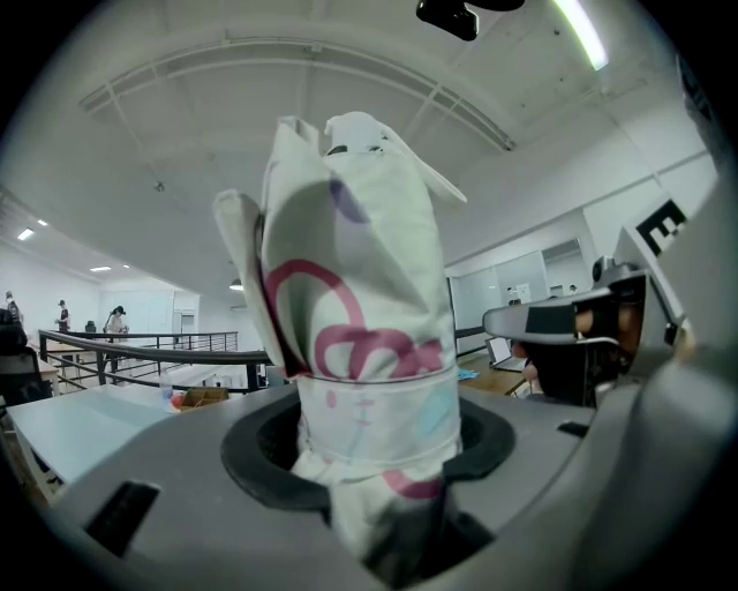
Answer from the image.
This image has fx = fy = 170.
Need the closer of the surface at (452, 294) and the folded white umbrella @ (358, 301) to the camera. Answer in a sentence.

It looks like the folded white umbrella @ (358, 301) is nearer.

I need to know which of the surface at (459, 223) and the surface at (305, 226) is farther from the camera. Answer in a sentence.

The surface at (459, 223) is the more distant one.

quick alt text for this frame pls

Fisheye view of a folded white patterned umbrella upright in the foreground of a bright indoor workspace.

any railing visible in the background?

Yes, a dark railing.

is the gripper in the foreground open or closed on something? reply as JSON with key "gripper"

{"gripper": "closed"}

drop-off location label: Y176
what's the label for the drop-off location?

The drop-off location is labelled Y176.

